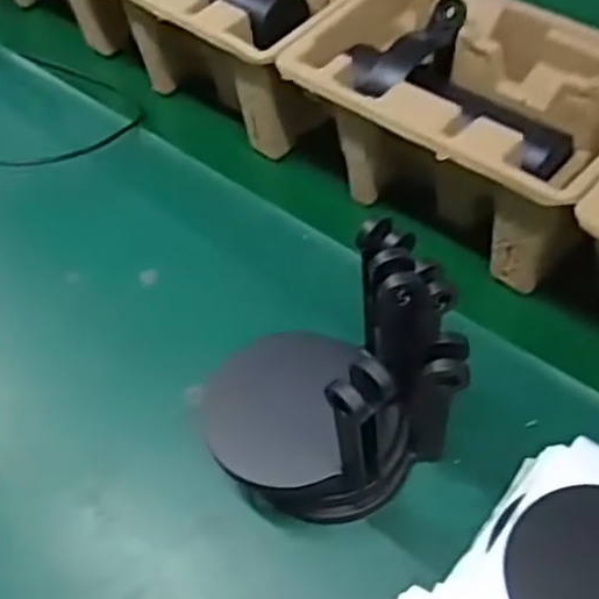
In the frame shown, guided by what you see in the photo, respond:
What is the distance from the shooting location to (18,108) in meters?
0.699

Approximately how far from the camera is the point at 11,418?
1.582 feet

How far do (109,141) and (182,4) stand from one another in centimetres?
12.5

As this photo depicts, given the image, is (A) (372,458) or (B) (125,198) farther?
(B) (125,198)

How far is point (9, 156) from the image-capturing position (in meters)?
0.638

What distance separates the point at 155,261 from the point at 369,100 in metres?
0.188

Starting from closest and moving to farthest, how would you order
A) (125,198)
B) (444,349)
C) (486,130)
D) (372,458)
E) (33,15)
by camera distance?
(444,349), (372,458), (486,130), (125,198), (33,15)

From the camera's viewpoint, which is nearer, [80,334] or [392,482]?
[392,482]

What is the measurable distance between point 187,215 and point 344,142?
5.02 inches

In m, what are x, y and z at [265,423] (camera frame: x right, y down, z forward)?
(-0.019, 0.071, 0.422)

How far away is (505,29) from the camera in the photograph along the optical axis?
0.543 meters

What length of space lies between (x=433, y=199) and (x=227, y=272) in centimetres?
16.1

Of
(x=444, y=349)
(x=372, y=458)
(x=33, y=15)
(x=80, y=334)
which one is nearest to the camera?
(x=444, y=349)

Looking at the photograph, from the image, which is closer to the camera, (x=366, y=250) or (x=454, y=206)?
(x=366, y=250)

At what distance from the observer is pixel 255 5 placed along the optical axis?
0.572m

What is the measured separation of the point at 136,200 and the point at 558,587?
0.394 m

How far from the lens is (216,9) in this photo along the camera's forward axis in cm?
56.3

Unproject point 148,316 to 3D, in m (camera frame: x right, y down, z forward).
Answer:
(-0.106, 0.012, 0.523)

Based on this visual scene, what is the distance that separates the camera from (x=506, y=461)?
444 mm

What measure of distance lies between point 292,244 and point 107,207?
14.9cm

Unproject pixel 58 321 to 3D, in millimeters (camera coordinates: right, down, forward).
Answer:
(-171, 16, 525)

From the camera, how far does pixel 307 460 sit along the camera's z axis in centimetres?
40.9

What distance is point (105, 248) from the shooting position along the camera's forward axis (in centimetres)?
55.8
